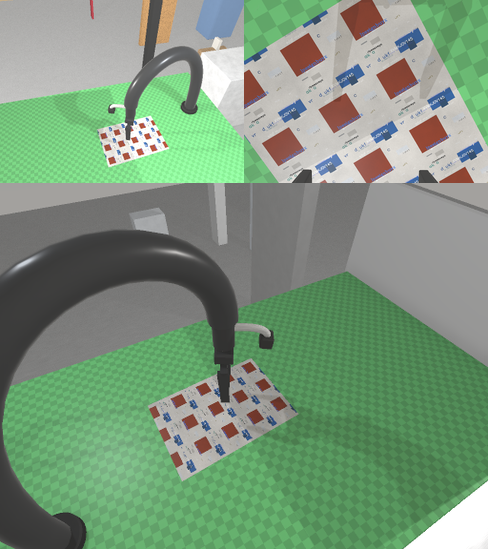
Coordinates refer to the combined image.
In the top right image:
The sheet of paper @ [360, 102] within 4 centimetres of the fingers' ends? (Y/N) N
